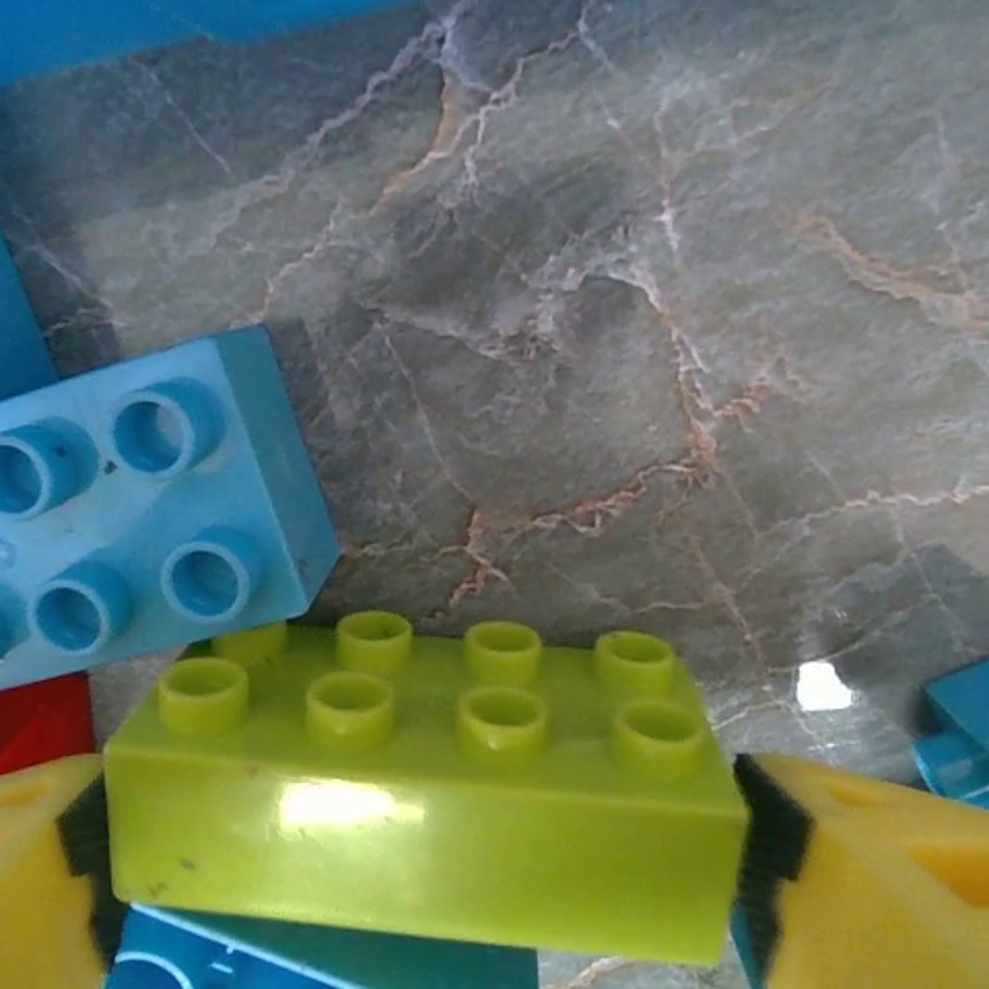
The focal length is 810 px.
**Question:** How far to the side of the end effector does the light blue plastic brick at (126, 509) lie in cm?
**Answer:** left 3.3

**Question:** What distance separates the light blue lego at (178, 948) from the camera in cm? Just the number.
**Answer:** 9.8

**Question:** Do you need to move left to be aligned with the light blue lego at (178, 948)? True or false?
**Answer:** True.

**Question:** What's the along-axis gap between the gripper tips and the light blue plastic brick at (126, 509) in cm? Just the number.
**Answer:** 0.9

**Question:** Move the end effector until it points at the yellow-green brick at (501, 788) — how far in each direction, sideways and vertical in cm?
**Answer:** right 0.6, then up 1.4

